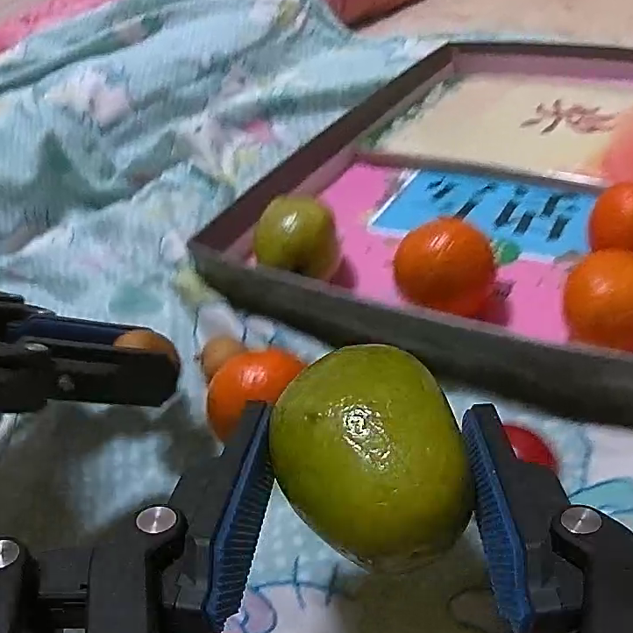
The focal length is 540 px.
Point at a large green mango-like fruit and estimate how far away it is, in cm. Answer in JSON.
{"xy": [369, 466], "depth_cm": 9.1}
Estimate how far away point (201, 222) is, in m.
0.329
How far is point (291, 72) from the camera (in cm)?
54.2
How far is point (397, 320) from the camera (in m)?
0.183
